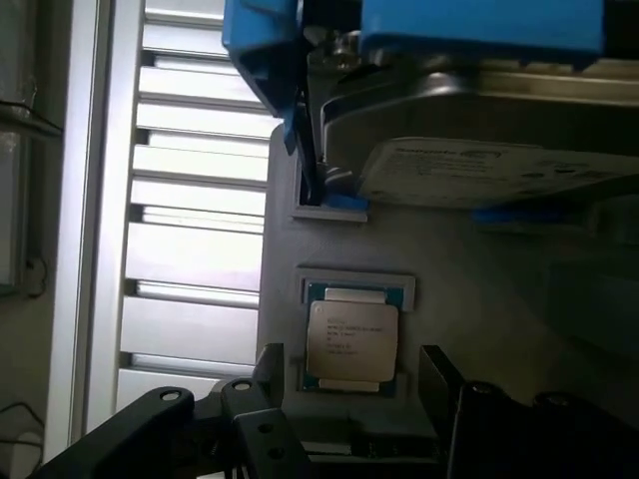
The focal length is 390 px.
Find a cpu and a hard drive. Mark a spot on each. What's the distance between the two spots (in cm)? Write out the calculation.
Cpu: pixel (351, 336), depth: about 18.6 cm
Hard drive: pixel (469, 169), depth: about 9.9 cm
Gap in the image plane: about 6.7 cm
Depth gap = 18.6 - 9.9 = 8.7 cm
Distance = sqrt(gap in the image plane^2 + depth gap^2) = sqrt(6.7^2 + 8.7^2) = 11.0 cm
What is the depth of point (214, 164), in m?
0.203
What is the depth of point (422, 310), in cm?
19.7
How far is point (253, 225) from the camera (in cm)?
20.4
